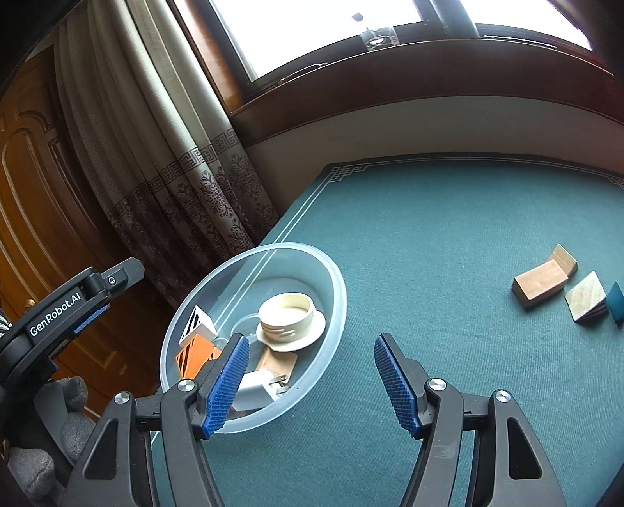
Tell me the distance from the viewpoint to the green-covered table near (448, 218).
~26.0 centimeters

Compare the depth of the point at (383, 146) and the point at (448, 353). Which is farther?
the point at (383, 146)

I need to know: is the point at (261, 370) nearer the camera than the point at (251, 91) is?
yes

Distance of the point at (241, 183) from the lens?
~61.4 centimeters

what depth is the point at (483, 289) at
~17.9 centimeters

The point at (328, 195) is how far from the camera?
~41.9 centimeters

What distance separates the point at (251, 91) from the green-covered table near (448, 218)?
~61.9 centimeters

